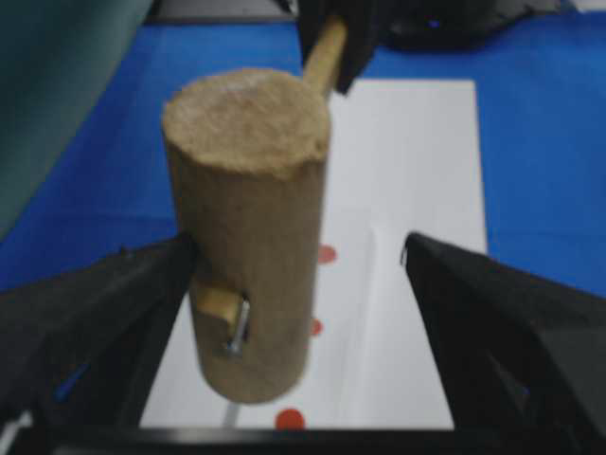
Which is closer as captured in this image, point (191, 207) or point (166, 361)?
point (191, 207)

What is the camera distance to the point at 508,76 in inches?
24.04

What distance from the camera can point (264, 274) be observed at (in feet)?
0.537

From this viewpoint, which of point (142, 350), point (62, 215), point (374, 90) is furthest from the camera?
point (374, 90)

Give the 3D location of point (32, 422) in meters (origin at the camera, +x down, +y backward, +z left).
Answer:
(0.029, -0.088, 0.038)

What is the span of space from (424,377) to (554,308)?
0.285 metres

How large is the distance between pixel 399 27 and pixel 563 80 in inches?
7.37

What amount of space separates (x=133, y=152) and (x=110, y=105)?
9.7cm

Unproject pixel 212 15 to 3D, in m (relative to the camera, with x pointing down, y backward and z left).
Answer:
(-0.271, -0.781, 0.104)

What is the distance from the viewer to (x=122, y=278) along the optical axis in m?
0.120

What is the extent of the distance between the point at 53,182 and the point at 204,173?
46.3 centimetres

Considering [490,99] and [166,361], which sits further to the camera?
[490,99]

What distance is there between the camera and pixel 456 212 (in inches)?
18.70

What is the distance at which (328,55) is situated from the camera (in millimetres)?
258

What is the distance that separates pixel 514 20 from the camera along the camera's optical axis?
67.3 centimetres

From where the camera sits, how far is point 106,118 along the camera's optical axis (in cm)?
62.8

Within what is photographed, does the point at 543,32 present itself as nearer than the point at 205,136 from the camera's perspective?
No

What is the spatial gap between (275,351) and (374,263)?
26.2 cm

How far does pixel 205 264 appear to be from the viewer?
165 mm

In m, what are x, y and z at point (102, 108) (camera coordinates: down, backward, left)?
(-0.124, -0.644, 0.203)

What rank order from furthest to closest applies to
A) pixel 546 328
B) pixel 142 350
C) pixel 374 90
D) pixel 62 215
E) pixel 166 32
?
pixel 166 32 → pixel 374 90 → pixel 62 215 → pixel 142 350 → pixel 546 328

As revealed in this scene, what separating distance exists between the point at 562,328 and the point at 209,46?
685 millimetres

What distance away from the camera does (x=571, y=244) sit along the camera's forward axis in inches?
17.36
